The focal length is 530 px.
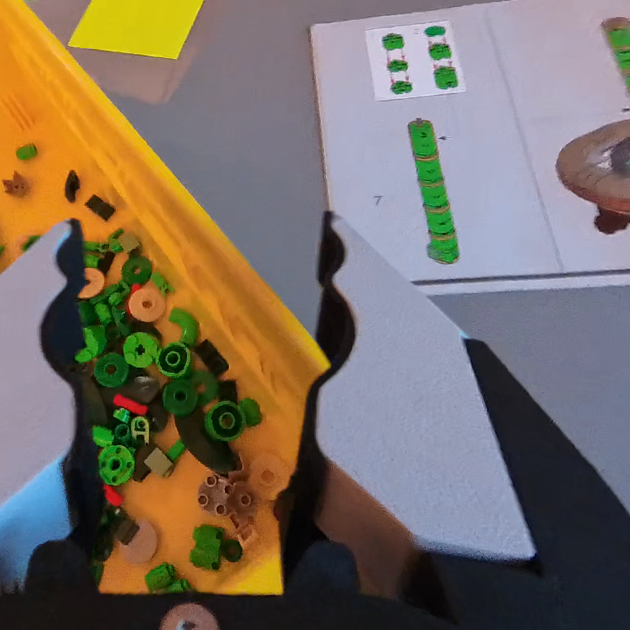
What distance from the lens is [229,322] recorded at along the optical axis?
18.0 centimetres

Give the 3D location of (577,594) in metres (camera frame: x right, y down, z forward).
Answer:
(0.026, 0.029, 0.067)

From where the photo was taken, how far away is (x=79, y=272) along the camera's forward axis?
11.6cm

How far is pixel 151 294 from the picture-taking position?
24.3 cm

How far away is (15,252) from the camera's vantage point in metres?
0.25

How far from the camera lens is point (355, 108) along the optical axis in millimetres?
292

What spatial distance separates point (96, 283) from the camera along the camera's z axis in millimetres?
243

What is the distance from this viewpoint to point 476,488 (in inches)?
2.97

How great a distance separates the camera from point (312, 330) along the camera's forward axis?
0.25 meters

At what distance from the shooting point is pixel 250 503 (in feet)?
0.70

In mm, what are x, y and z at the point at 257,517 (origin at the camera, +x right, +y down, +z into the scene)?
(-26, 77, 214)
